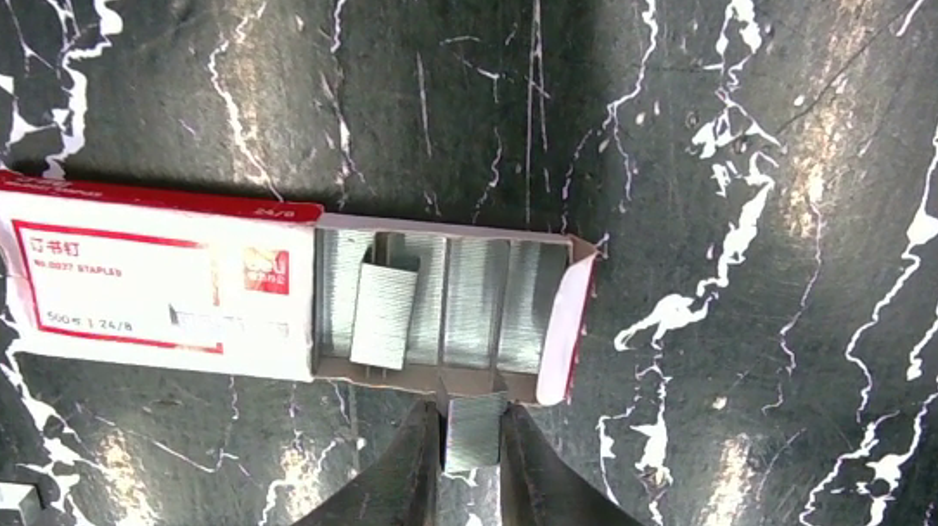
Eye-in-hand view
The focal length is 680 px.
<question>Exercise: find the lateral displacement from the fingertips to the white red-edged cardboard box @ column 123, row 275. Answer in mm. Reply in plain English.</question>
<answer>Seen from the wrist camera, the white red-edged cardboard box @ column 123, row 275 is offset from the fingertips by 74 mm left.</answer>
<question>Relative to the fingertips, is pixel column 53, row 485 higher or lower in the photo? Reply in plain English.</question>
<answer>Pixel column 53, row 485 is lower in the photo.</answer>
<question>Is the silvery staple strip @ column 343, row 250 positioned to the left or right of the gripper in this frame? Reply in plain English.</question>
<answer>Relative to the gripper, the silvery staple strip @ column 343, row 250 is on the left.</answer>
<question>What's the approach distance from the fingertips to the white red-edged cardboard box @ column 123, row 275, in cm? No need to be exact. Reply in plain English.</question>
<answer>The white red-edged cardboard box @ column 123, row 275 lies ahead of the gripper tips, along the gripper axis, by 2 cm.</answer>
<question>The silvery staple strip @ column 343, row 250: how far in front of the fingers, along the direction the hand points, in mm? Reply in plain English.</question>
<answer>In the pointing direction, the distance still to close between the jaws and the silvery staple strip @ column 343, row 250 is 25 mm.</answer>
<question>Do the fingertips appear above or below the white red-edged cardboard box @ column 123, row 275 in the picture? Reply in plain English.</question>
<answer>In the picture, the fingertips are below the white red-edged cardboard box @ column 123, row 275.</answer>
